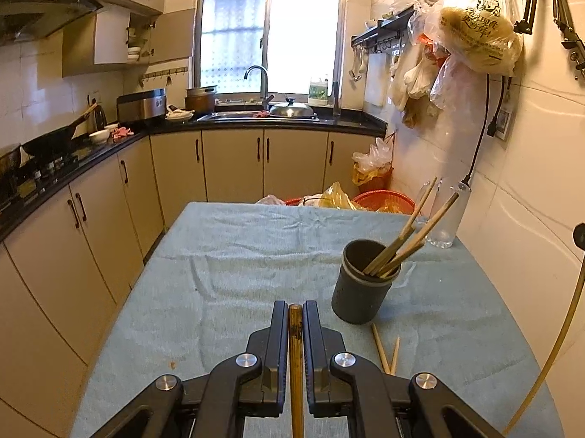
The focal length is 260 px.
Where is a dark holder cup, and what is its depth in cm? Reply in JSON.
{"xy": [359, 294], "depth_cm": 32.9}
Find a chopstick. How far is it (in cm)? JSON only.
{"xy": [416, 242], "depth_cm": 30.3}
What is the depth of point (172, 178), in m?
1.491
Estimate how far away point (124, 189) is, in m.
1.132
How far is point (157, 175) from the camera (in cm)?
146.4
